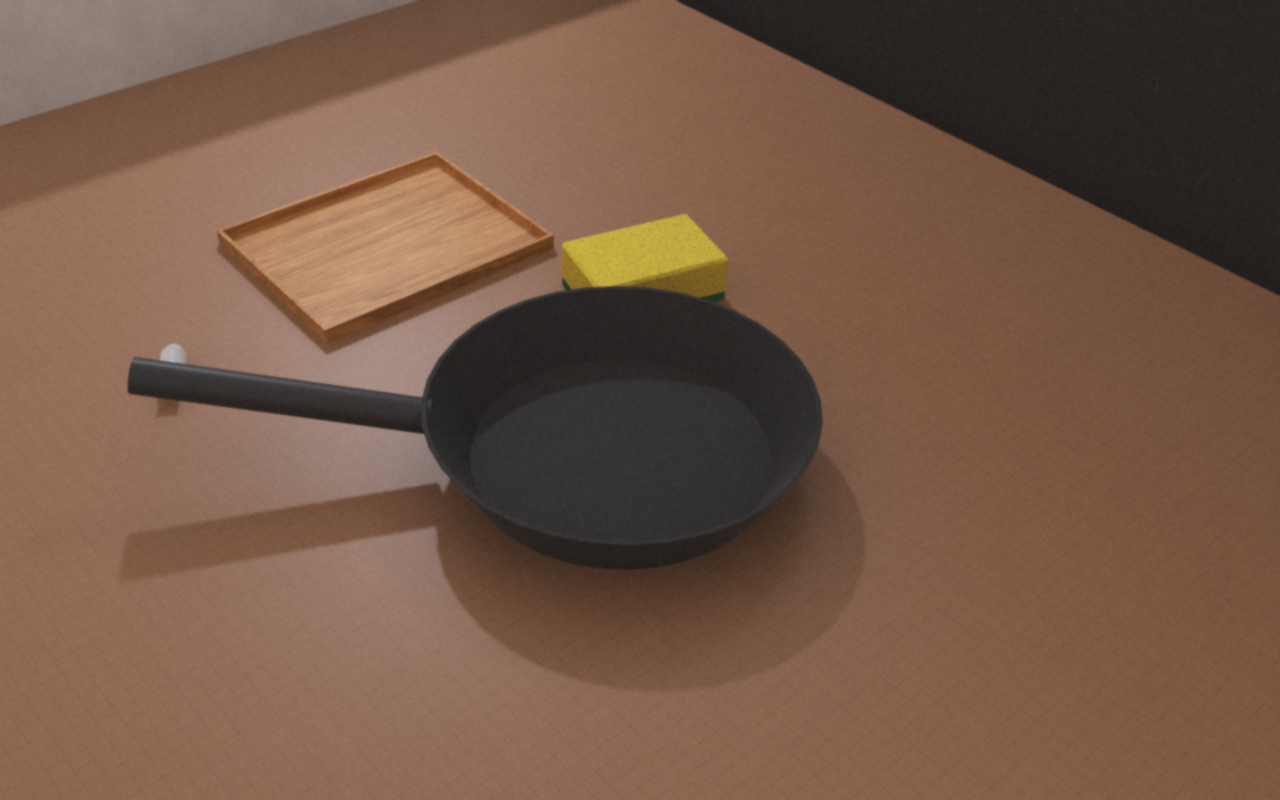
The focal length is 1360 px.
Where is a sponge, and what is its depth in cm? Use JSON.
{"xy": [648, 259], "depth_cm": 95.1}
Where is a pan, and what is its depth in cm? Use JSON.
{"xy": [582, 420], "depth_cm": 86.5}
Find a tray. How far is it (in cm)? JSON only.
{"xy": [383, 244], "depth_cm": 101.4}
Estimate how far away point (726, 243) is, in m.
1.036
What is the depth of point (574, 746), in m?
0.679
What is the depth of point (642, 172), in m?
1.113
